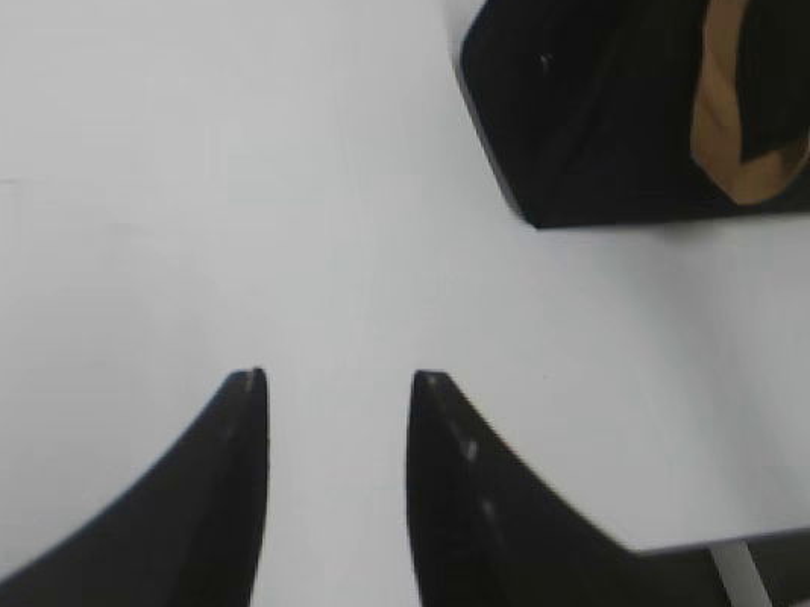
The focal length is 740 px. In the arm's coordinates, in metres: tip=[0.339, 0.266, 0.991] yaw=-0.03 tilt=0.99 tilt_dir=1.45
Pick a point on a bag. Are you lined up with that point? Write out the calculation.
Bag: at (602, 110)
Going straight down, the gripper lands: below the picture
Offset right in the picture ~ 0.134 m
Offset up in the picture ~ 0.196 m
Picture right, in the arm's axes = (cos(yaw), sin(yaw)) = (cos(-0.03), sin(-0.03)) = (1.000, -0.030)
Picture up, in the arm's axes = (-sin(yaw), cos(yaw)) = (0.030, 1.000)
Move = offset right * picture right + offset up * picture up = 0.134 * (1.000, -0.030) + 0.196 * (0.030, 1.000) = (0.140, 0.192) m
Goal = tip + move = (0.339, 0.266) + (0.140, 0.192) = (0.479, 0.458) m
Distance to move = sqrt(0.140**2 + 0.192**2) = 0.238 m
Lined up (within 0.02 m)? 0.238 >= 0.02, so no
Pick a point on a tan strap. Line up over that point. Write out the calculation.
Tan strap: at (754, 179)
Going straight down, the gripper lands: below the picture
Offset right in the picture ~ 0.216 m
Offset up in the picture ~ 0.183 m
Picture right, in the arm's axes = (cos(yaw), sin(yaw)) = (cos(-0.03), sin(-0.03)) = (1.000, -0.030)
Picture up, in the arm's axes = (-sin(yaw), cos(yaw)) = (0.030, 1.000)
Move = offset right * picture right + offset up * picture up = 0.216 * (1.000, -0.030) + 0.183 * (0.030, 1.000) = (0.221, 0.177) m
Goal = tip + move = (0.339, 0.266) + (0.221, 0.177) = (0.560, 0.443) m
Distance to move = sqrt(0.221**2 + 0.177**2) = 0.283 m
Already lined up (within 0.02 m)? 0.283 >= 0.02, so no
